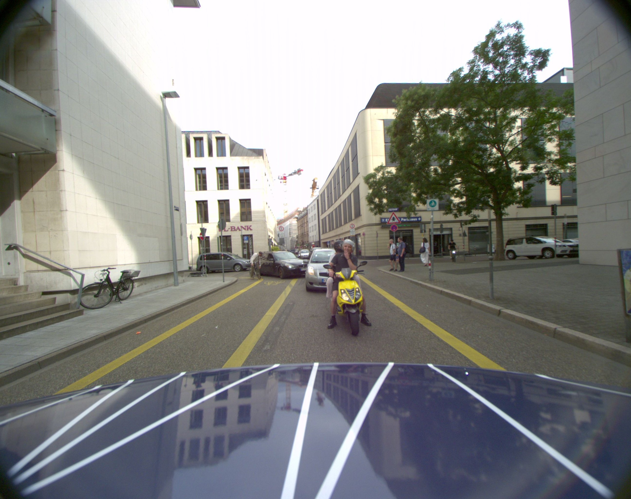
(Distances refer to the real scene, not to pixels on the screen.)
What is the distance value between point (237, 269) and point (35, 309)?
12296 millimetres

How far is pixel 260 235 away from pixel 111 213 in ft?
60.2

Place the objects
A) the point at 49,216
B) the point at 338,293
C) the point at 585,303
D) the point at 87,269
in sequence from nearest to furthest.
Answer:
the point at 338,293, the point at 585,303, the point at 49,216, the point at 87,269

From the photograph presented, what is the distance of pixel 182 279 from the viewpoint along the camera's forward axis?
11184 mm

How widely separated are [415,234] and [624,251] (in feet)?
62.0

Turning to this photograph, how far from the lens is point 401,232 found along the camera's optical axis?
2460cm

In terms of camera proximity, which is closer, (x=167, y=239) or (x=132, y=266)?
(x=132, y=266)

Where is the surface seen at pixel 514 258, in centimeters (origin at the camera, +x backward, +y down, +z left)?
(-1680, 47, -1500)

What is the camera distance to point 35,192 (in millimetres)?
5506

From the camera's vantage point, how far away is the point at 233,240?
25.1 meters

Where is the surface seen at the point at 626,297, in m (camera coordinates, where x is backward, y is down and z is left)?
(-2.84, 0.58, -3.97)

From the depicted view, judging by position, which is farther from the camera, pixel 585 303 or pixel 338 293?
pixel 585 303

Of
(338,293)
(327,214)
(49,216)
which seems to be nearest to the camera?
(338,293)

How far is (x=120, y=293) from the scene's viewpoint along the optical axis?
698 centimetres

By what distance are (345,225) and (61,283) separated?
34.9m

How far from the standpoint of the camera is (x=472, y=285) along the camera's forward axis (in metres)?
7.51

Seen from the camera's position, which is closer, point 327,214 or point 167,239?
point 167,239

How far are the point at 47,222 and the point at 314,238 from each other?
220 ft

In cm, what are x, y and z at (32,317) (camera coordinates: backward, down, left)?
(-483, 143, 619)

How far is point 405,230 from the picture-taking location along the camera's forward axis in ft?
86.9

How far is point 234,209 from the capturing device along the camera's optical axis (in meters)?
25.0

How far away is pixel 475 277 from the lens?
884cm

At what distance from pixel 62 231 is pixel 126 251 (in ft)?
6.75
